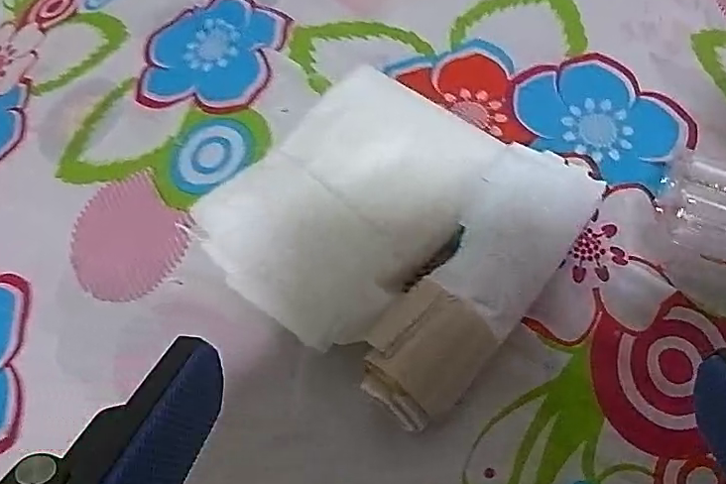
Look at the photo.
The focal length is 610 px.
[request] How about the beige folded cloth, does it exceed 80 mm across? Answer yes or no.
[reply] No.
